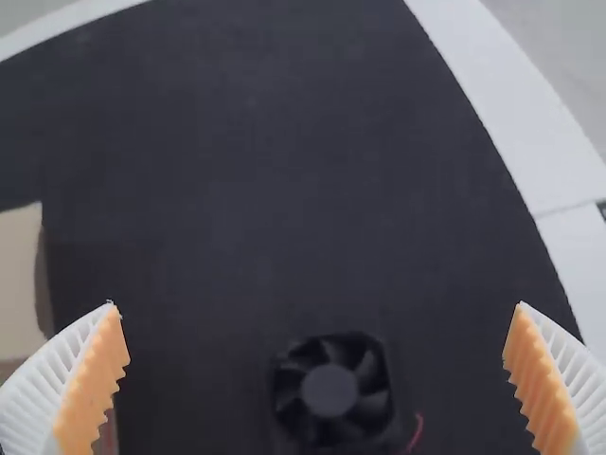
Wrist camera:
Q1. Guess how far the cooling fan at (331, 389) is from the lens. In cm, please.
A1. Around 37.3 cm.

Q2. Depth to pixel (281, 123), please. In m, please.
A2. Around 0.577 m.

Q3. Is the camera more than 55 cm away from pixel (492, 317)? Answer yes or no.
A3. No.

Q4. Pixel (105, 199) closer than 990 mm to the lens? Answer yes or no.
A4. Yes.

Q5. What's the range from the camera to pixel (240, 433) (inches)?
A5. Around 15.3 in.

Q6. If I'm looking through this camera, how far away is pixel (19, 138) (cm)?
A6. Around 65.7 cm.

